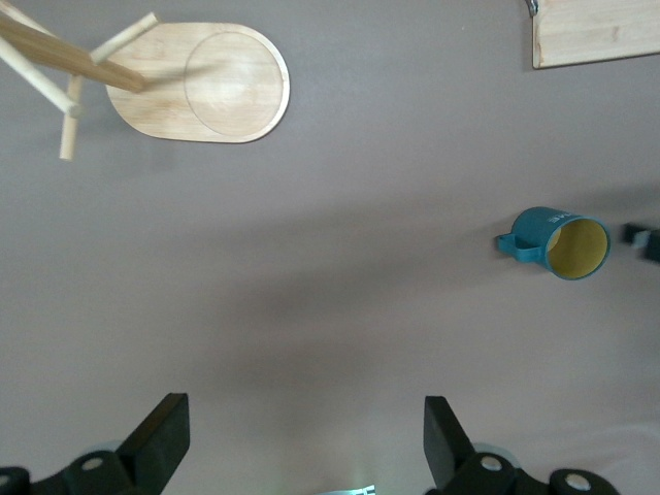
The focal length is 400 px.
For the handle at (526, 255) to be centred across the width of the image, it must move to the left.
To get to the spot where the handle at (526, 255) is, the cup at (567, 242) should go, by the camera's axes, 75 mm left, 17 mm down and 38 mm back.
